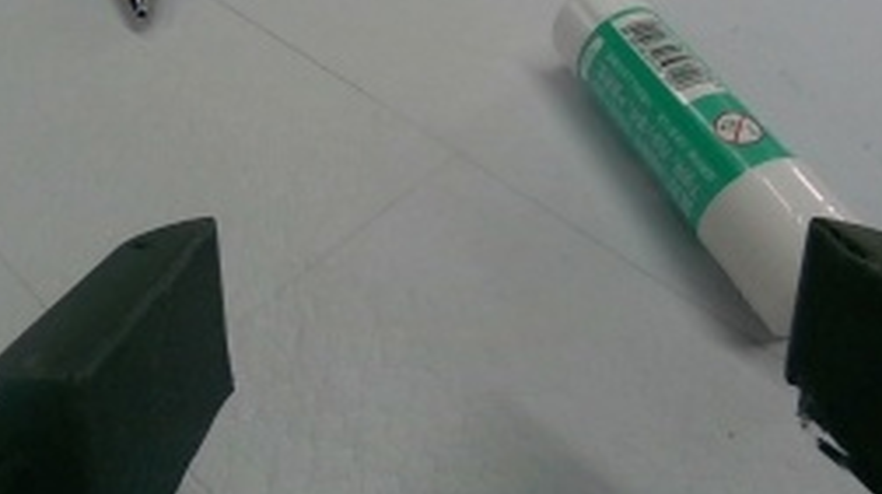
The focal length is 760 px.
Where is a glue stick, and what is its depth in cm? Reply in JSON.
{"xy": [747, 194], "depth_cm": 15.0}
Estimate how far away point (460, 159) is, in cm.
18.6
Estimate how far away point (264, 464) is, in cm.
13.5
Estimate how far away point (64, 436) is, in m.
0.063
